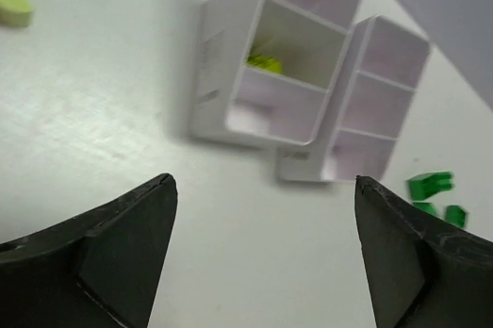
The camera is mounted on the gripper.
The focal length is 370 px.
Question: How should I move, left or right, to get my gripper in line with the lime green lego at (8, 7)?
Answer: Left

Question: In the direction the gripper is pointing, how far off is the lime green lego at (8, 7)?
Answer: 5.7 in

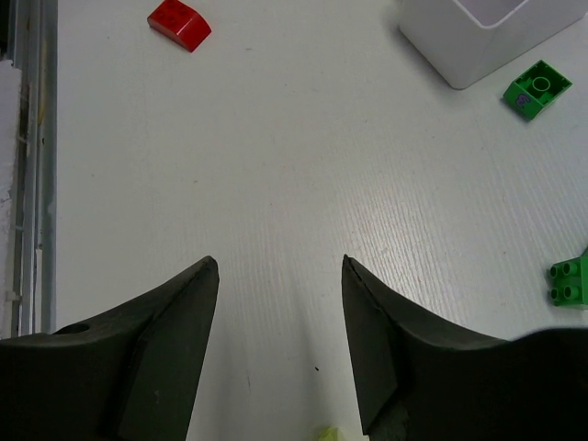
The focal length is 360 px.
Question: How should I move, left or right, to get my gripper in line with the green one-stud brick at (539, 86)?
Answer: Right

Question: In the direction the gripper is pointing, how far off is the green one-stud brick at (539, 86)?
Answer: 7.6 in

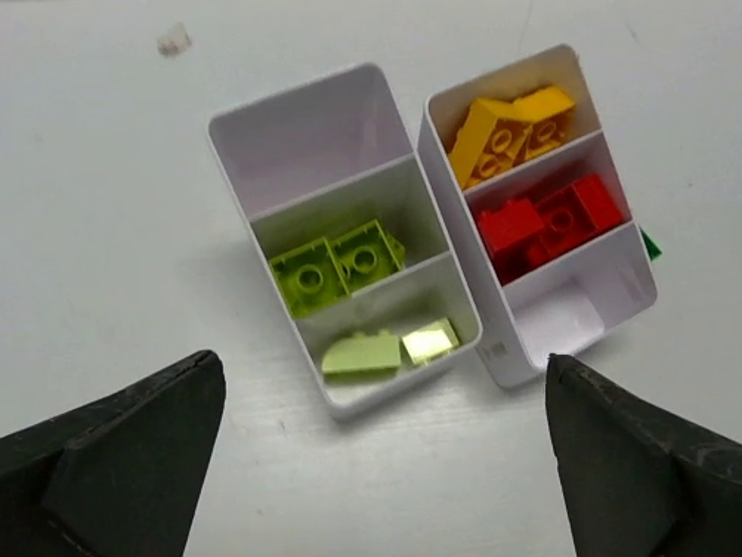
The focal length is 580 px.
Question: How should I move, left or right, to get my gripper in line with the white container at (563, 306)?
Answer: Right

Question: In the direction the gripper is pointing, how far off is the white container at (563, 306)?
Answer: 6.8 in

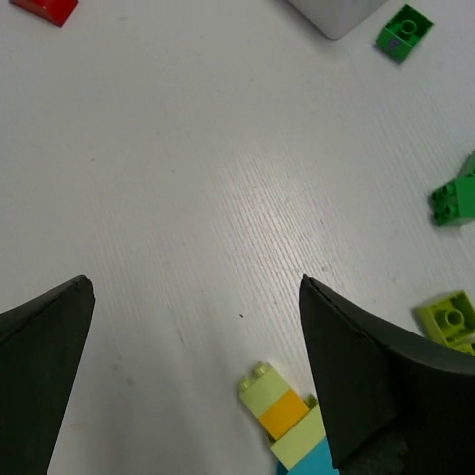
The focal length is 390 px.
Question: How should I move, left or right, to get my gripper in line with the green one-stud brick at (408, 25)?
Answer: Right

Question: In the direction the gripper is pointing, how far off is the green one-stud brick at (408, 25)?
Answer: 10.9 in

